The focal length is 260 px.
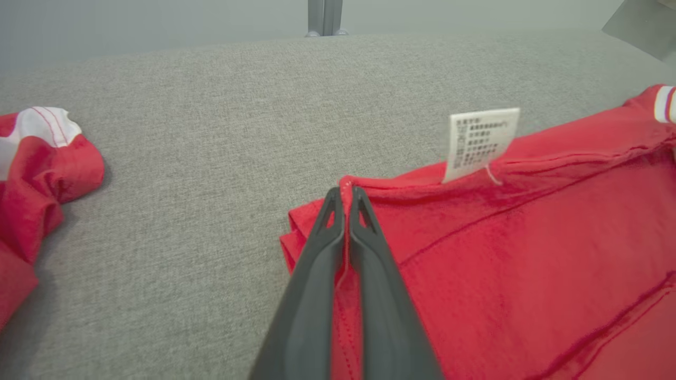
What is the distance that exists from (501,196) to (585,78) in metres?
0.251

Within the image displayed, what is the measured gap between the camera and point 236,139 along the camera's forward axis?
17.2 cm

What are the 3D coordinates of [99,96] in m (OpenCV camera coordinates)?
(-0.184, -0.066, 0.191)

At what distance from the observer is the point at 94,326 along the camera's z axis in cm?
10.5

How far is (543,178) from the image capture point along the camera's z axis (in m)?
0.170

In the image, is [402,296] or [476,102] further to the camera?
[476,102]

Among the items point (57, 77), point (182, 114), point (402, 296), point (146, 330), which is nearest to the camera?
point (402, 296)

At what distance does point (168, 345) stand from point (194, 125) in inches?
5.26

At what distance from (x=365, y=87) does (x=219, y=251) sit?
170 millimetres

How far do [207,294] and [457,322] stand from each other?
117 millimetres

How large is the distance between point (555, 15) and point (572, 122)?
0.794 meters

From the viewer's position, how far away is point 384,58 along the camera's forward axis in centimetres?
26.2

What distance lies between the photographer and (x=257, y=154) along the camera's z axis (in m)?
0.166

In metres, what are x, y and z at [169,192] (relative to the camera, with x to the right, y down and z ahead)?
(-0.096, 0.006, 0.145)

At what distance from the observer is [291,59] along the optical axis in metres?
0.248

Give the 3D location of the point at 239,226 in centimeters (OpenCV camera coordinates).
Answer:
(-5.2, 2.4, 13.7)

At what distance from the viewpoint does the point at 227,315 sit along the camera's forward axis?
0.371 ft

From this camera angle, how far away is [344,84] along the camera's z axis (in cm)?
22.2

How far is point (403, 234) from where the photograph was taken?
139 millimetres

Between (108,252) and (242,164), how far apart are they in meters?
0.080

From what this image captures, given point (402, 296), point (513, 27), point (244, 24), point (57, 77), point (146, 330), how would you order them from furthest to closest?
point (513, 27), point (244, 24), point (57, 77), point (146, 330), point (402, 296)

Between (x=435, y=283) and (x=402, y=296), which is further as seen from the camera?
(x=435, y=283)

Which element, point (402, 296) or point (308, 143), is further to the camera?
point (308, 143)
